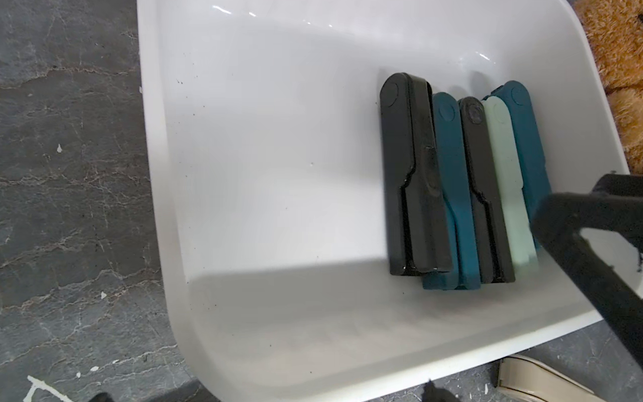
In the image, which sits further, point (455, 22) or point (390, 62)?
point (455, 22)

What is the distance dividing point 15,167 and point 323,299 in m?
0.19

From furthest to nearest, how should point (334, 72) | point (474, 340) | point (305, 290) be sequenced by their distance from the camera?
1. point (334, 72)
2. point (305, 290)
3. point (474, 340)

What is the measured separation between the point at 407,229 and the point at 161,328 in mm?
171

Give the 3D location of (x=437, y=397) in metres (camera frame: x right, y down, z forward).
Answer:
(0.028, 0.046, 0.086)

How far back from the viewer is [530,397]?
0.841 feet

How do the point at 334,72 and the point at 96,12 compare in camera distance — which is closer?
the point at 96,12

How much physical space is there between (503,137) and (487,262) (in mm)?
102

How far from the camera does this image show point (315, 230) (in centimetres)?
22.9

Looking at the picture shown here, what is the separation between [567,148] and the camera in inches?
12.76

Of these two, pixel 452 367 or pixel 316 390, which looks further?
pixel 452 367

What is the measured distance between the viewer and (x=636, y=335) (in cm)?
10.9

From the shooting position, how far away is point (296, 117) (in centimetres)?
24.3

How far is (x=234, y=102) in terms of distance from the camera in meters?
0.22

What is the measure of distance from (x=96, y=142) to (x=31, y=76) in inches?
1.86

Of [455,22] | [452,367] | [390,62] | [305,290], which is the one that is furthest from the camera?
[455,22]

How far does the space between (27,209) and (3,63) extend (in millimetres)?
78

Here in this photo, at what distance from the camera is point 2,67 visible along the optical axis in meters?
0.17

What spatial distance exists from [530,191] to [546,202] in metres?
0.20

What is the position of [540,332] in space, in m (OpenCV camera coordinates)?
(0.120, 0.070, 0.205)

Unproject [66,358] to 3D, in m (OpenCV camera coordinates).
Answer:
(-0.126, 0.073, 0.147)

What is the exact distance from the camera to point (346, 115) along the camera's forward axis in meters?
0.27

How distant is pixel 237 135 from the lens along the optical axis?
0.713ft
